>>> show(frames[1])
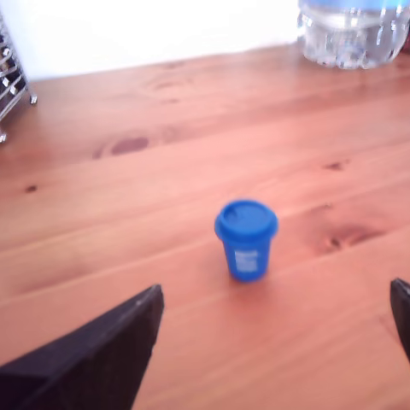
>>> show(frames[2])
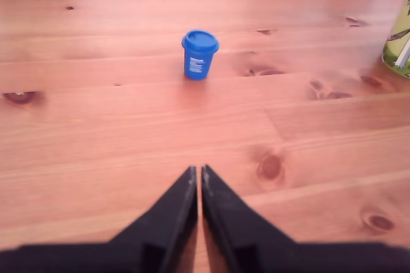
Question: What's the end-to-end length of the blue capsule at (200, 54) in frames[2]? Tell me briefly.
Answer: Estimated 4.9cm.

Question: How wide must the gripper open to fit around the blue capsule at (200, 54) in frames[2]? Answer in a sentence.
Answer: I'd say 2.9cm.

